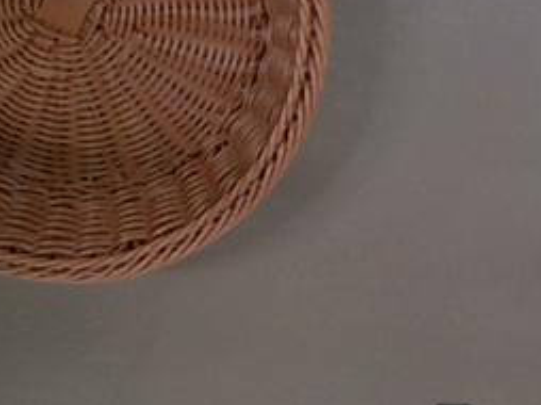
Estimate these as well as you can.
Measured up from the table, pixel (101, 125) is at 1.6 centimeters.
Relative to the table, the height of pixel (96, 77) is 1.7 centimeters.
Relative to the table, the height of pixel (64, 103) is 1.6 centimeters.
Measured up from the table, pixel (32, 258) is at 5.3 centimeters.
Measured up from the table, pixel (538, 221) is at 0.0 centimeters.
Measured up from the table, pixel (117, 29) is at 1.9 centimeters.
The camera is 47.1 centimeters above the table.
